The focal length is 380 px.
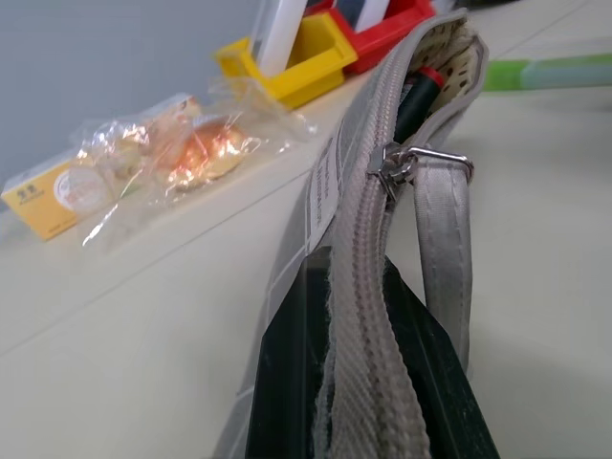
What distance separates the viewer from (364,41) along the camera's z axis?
1.398 ft

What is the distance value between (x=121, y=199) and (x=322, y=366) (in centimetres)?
36.6

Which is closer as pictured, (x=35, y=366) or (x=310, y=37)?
(x=35, y=366)

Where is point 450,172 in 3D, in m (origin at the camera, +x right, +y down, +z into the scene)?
(0.030, -0.012, 0.078)

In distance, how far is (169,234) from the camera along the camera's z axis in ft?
0.973

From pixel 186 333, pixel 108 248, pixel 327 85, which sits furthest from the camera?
pixel 327 85

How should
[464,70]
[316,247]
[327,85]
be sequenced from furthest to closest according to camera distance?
[327,85], [464,70], [316,247]

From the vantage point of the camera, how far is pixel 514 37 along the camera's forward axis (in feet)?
1.253

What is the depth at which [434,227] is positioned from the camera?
0.255 feet

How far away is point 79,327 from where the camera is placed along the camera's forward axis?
235 millimetres

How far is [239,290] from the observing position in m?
0.207

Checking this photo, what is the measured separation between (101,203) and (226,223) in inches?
7.38

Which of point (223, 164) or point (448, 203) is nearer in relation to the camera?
point (448, 203)

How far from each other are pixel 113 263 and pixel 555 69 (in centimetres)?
35.8

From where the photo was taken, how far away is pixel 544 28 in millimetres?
375

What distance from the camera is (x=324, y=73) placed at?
415 millimetres

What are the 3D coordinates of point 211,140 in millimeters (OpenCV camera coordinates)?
(-85, -83, 342)

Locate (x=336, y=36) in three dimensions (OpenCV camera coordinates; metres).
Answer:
(0.035, -0.219, 0.422)

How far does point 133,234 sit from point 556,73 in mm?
349

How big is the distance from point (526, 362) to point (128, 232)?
307 mm

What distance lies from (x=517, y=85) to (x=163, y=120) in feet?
1.077

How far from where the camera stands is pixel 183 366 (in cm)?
17.5
